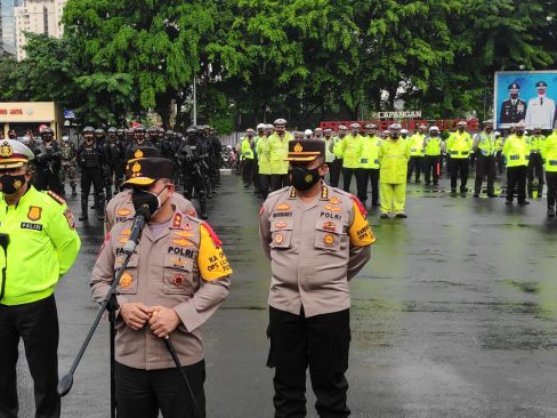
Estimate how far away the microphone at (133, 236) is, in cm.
326.4
